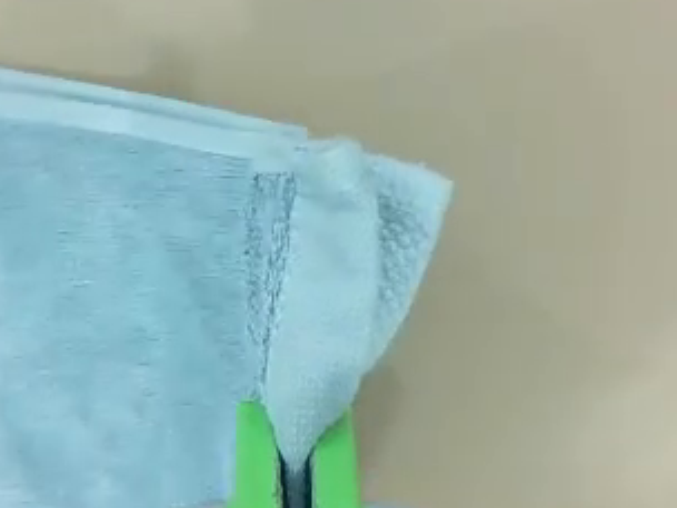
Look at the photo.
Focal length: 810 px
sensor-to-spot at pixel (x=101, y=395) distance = 24.6 cm
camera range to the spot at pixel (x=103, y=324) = 24.2 cm
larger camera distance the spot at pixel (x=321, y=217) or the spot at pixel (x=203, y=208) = The spot at pixel (x=203, y=208)
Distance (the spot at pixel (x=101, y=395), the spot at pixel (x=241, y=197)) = 7.8 cm
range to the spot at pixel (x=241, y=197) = 23.9 cm
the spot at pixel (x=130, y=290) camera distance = 24.1 cm
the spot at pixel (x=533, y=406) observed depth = 26.9 cm
